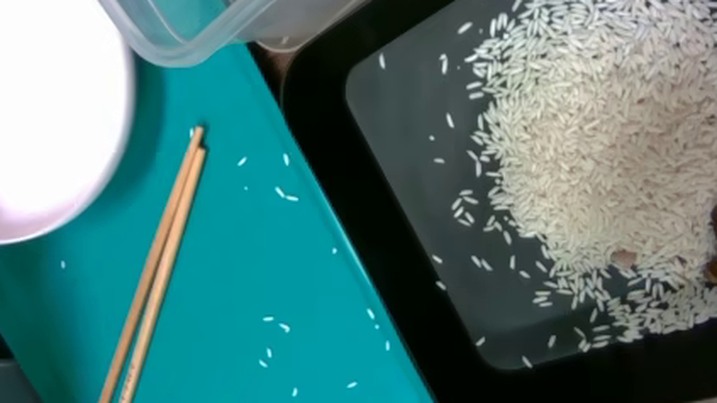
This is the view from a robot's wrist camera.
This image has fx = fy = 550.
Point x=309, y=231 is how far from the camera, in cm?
approx. 28.6 centimetres

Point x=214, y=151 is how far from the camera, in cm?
approx. 29.7 centimetres

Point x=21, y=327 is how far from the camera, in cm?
approx. 40.6 centimetres

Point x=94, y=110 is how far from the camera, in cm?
approx. 30.9 centimetres

